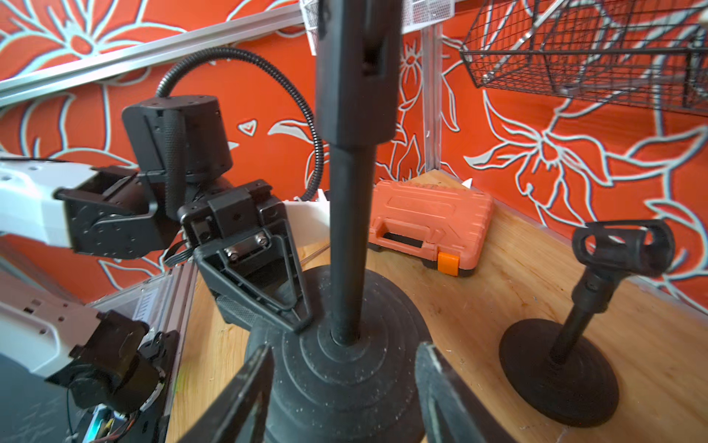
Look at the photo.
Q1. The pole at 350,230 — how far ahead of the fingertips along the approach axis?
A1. Approx. 1.5 cm.

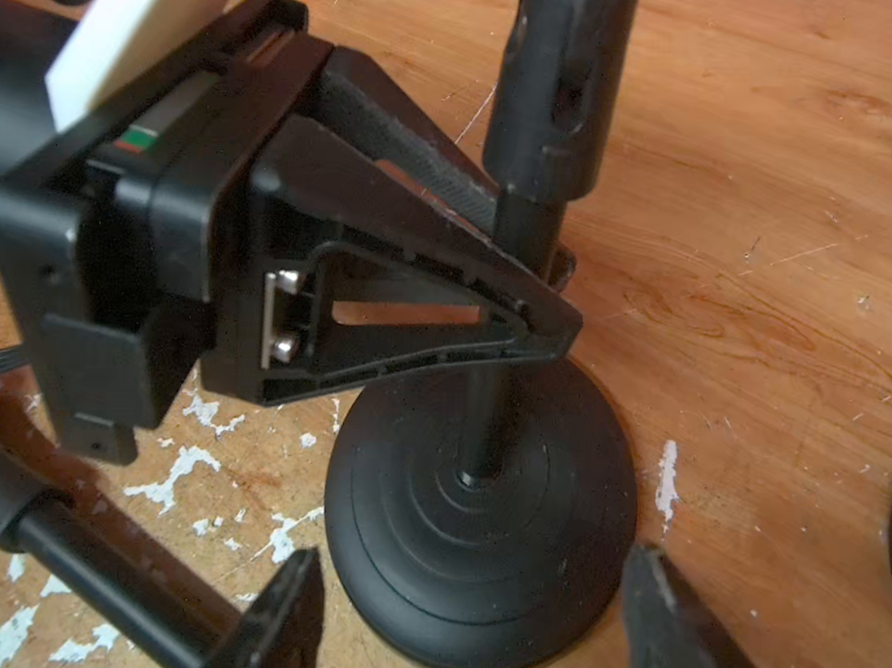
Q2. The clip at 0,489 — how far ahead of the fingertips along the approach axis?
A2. Approx. 7.5 cm.

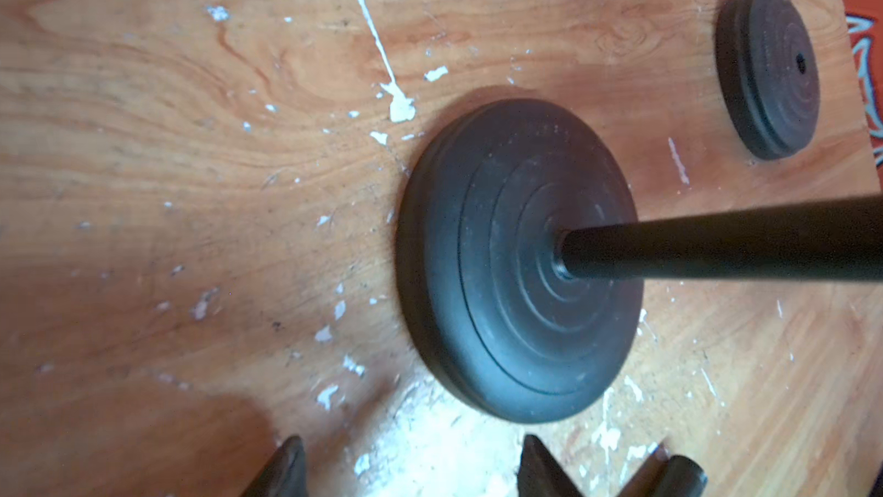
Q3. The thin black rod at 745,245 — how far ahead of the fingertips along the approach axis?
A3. Approx. 0.8 cm.

